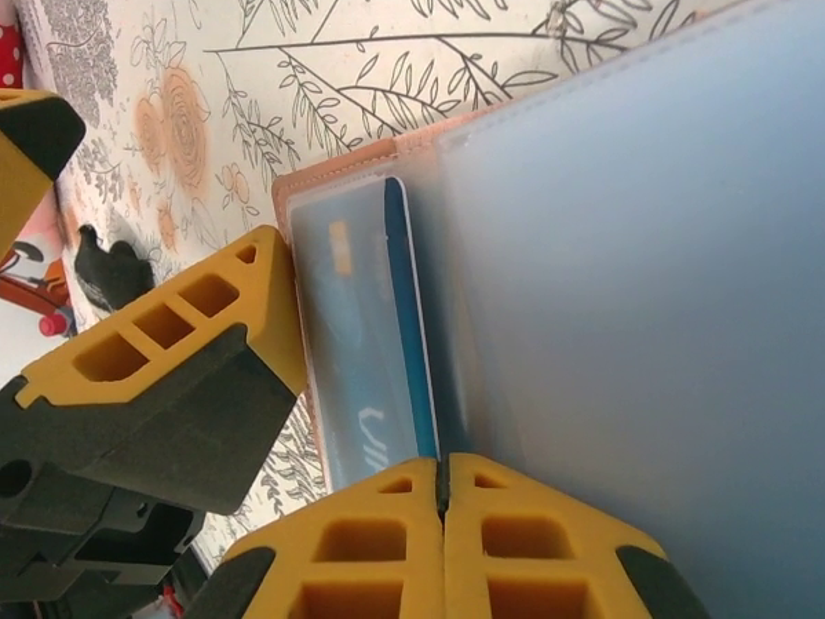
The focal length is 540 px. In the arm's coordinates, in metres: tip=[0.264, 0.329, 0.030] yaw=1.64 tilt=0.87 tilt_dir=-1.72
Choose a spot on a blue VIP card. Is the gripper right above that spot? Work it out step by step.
Blue VIP card: at (351, 243)
Spot straight below the gripper: (483, 462)
Gap right in the picture ≈ -0.035 m
Gap up in the picture ≈ 0.036 m
Picture right, in the arm's axes = (cos(yaw), sin(yaw)) = (cos(1.64), sin(1.64)) = (-0.069, 0.998)
Picture up, in the arm's axes = (-sin(yaw), cos(yaw)) = (-0.998, -0.069)
Move = gap right · picture right + gap up · picture up = -0.035 · (-0.069, 0.998) + 0.036 · (-0.998, -0.069) = (-0.034, -0.037) m
Target = tip + move = (0.264, 0.329) + (-0.034, -0.037) = (0.230, 0.292) m
Length of the move = √((-0.034)² + (-0.037)²) = 0.050 m
Lined up (within 0.02 m)? 0.050 ≥ 0.02, so no
